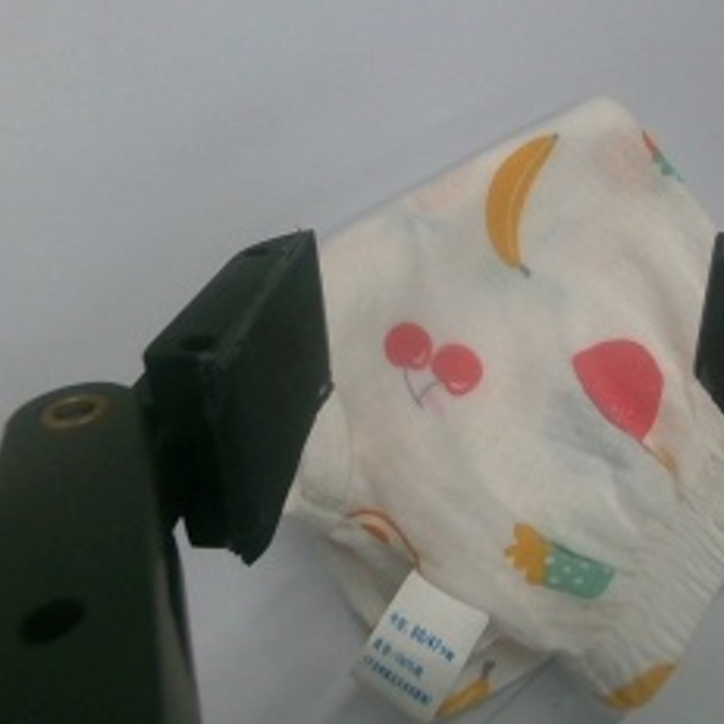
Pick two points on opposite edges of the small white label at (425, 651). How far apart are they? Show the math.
Physical span ≈ 1.9 cm
Opposite edges: (380, 625), (458, 671)
Span in pixels = √((458 − 380)² + (671 − 625)²) = 91 px
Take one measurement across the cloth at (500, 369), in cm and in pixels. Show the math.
Physical span ≈ 14.7 cm
Opposite edges: (404, 197), (671, 673)
Span in pixels = √((671 − 404)² + (673 − 197)²) = 546 px
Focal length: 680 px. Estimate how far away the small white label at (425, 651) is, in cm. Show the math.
Depth = focal length × physical span ÷ span in pixels = 680 × 1.9 ÷ 91 = 14.2 cm
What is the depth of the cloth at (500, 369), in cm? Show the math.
Depth = focal length × physical span ÷ span in pixels = 680 × 14.7 ÷ 546 = 18.3 cm
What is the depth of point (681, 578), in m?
0.170
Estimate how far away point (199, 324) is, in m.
0.082
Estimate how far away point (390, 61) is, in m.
0.248
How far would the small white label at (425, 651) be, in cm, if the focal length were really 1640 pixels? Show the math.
Depth = focal length × physical span ÷ span in pixels = 1640 × 1.9 ÷ 91 = 34.2 cm
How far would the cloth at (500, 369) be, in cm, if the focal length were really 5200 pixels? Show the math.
Depth = focal length × physical span ÷ span in pixels = 5200 × 14.7 ÷ 546 = 140.0 cm
